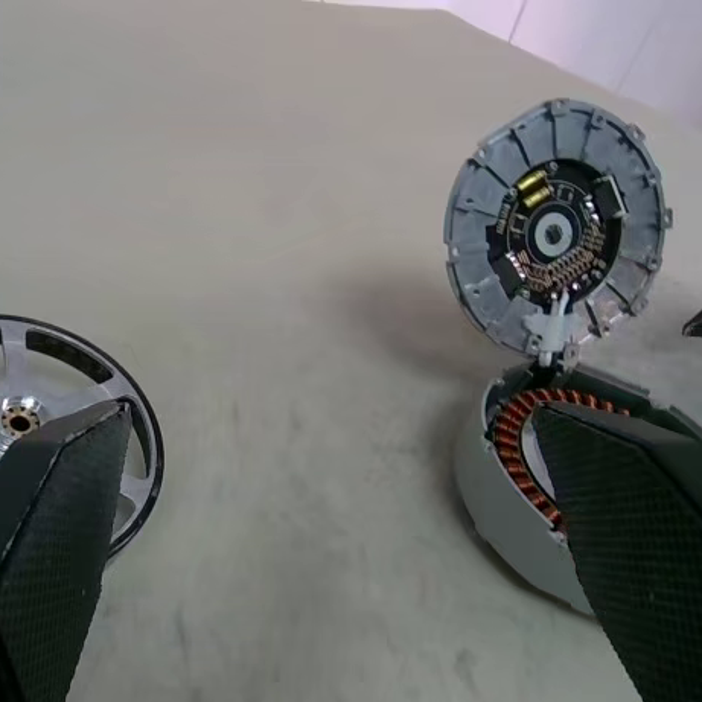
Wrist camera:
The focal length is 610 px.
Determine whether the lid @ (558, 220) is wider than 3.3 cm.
Yes
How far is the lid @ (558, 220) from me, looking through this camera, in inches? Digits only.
7.9
